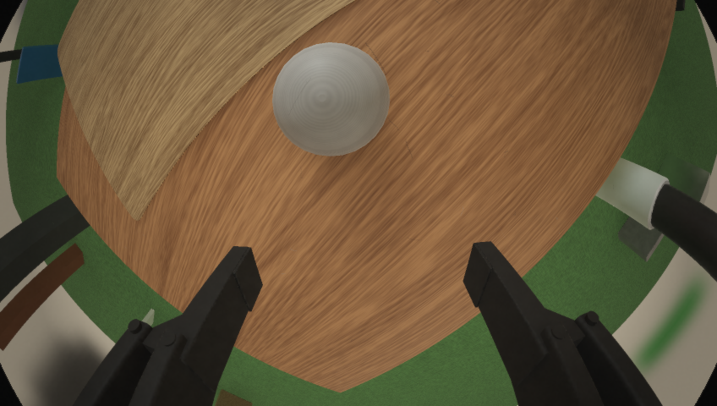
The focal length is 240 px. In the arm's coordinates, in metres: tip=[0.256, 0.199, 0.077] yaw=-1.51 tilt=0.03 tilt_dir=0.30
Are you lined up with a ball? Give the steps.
Ball: pixel (331, 99)
Where the gripper would land: (361, 180)
Gap right in the picture ≈ -0.013 m
Gap up in the picture ≈ 0.060 m
Picture right, in the arm's axes = (cos(yaw), sin(yaw)) = (cos(-1.51), sin(-1.51)) = (0.061, -0.998)
Picture up, in the arm's axes = (-sin(yaw), cos(yaw)) = (0.998, 0.061)
Move = gap right × picture right + gap up × picture up = -0.013 × (0.061, -0.998) + 0.060 × (0.998, 0.061) = (0.059, 0.017) m
Goal = tip + move = (0.256, 0.199) + (0.059, 0.017) = (0.315, 0.216) m
Length of the move = √(0.059² + 0.017²) = 0.061 m
Lined up (within 0.02 m)? 0.061 ≥ 0.02, so no
